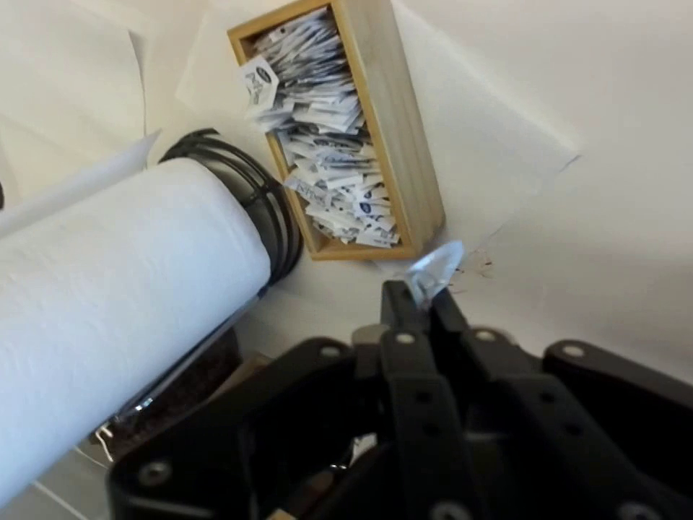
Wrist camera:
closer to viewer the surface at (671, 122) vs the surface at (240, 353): surface at (671, 122)
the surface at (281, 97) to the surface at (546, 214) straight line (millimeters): 196
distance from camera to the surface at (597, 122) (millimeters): 328
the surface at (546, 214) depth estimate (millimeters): 372
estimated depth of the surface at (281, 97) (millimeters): 331
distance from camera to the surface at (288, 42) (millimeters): 319
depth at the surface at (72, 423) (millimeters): 322
